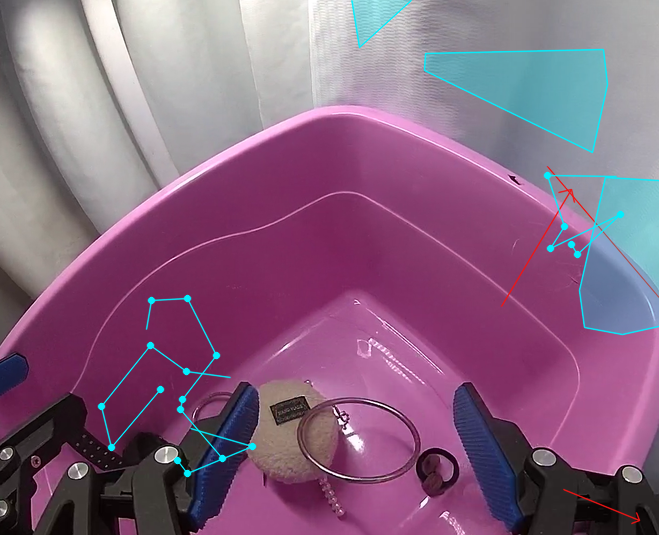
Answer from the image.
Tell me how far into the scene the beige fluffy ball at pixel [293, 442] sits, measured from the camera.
180 mm.
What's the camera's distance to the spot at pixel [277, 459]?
176 mm.
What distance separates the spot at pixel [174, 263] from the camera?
196 mm.
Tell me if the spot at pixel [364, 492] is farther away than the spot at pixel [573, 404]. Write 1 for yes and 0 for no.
1
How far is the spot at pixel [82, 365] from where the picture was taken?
173 mm.
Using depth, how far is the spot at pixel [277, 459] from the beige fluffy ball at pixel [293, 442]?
15 mm.
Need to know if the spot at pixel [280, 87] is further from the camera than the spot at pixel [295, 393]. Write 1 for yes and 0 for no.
1
